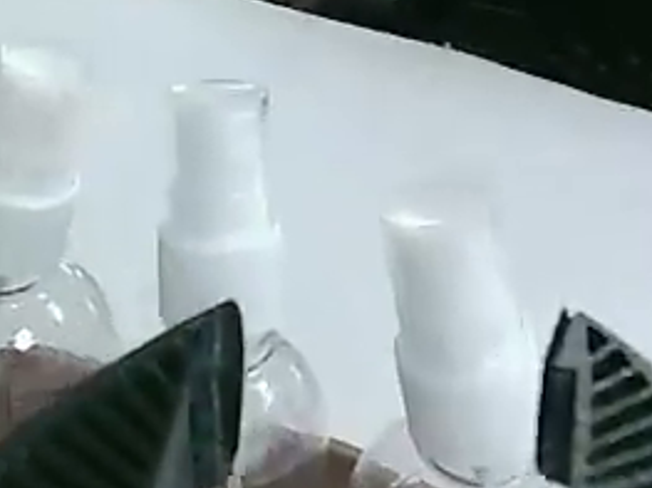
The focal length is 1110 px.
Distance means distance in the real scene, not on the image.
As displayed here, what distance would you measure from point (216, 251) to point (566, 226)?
25.5 cm

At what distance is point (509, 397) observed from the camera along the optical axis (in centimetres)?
18.6

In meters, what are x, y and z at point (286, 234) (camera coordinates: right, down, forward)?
(-0.015, -0.004, 0.427)

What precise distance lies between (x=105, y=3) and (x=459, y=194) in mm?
233

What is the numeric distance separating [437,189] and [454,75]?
9.6cm

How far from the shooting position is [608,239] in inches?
16.93

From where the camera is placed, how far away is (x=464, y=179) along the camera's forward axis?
1.509 ft

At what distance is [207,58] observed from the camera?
53.1 centimetres

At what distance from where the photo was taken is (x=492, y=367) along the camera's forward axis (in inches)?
7.20

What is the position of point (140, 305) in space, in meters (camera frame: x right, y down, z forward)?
(-0.065, 0.021, 0.391)

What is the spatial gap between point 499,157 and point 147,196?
0.149 metres

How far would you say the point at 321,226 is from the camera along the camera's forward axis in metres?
0.432

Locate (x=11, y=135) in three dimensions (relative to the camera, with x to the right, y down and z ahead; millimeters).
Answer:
(-56, -19, 197)

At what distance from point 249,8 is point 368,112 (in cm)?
11.5

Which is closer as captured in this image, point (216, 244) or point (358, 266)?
point (216, 244)

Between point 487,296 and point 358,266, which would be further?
point 358,266

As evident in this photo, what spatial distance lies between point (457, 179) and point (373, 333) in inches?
4.01

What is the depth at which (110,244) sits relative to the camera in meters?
0.418

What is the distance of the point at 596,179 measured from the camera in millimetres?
463

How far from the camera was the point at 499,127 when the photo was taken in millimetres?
493
